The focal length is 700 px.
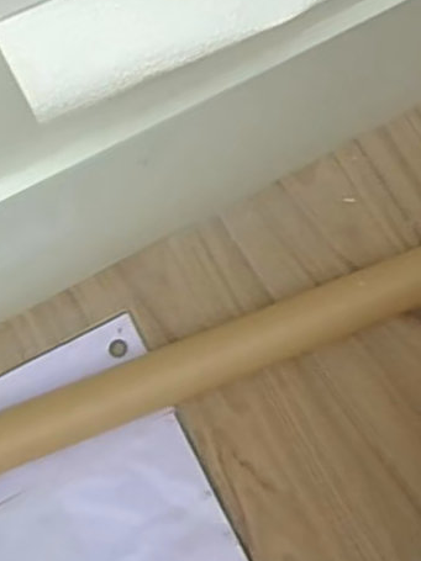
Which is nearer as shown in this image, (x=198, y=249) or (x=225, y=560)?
(x=225, y=560)

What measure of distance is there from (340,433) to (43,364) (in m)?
0.222

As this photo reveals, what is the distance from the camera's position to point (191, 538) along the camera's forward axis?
50.2 centimetres

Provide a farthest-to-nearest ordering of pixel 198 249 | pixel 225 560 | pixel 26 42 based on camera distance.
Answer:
pixel 198 249, pixel 225 560, pixel 26 42

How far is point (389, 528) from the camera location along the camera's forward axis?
500 mm

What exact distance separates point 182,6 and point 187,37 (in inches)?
0.51

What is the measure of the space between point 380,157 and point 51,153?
294mm

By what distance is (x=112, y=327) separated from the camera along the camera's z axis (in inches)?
21.27

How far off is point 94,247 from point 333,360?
203mm

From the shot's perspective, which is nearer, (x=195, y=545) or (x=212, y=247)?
(x=195, y=545)

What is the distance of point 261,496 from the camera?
50.6 cm

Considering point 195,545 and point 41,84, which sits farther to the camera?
point 195,545

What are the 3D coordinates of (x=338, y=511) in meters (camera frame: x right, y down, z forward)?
(0.091, 0.162, 0.504)

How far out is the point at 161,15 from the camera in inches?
11.54

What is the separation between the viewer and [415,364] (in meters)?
0.523

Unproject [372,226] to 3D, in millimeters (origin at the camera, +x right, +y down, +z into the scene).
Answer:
(129, -43, 552)

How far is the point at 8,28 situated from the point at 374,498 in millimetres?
396

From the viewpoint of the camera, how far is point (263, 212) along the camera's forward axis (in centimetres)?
55.9

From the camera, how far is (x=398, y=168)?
0.563 metres

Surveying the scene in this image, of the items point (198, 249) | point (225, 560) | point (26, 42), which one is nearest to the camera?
point (26, 42)

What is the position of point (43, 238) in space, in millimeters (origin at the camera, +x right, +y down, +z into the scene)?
(-126, -32, 539)

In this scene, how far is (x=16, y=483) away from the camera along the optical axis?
0.515 m

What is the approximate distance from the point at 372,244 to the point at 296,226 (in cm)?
6.1
